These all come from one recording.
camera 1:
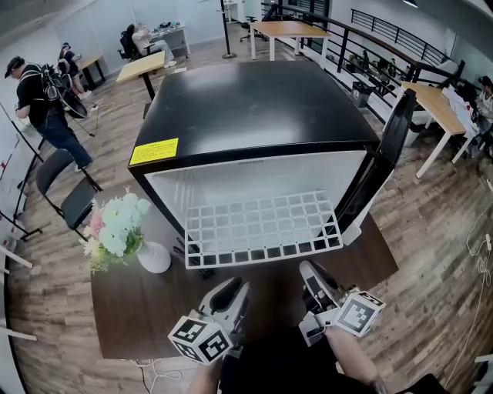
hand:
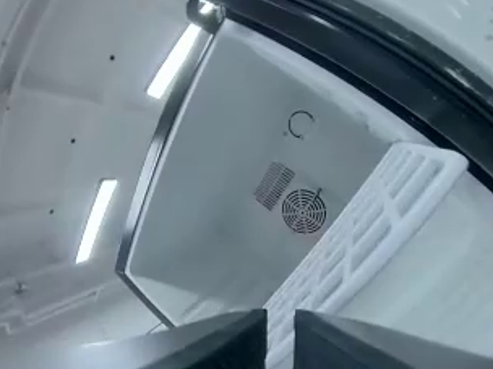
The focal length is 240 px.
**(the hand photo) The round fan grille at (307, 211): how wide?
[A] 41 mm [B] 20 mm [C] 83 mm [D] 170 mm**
C

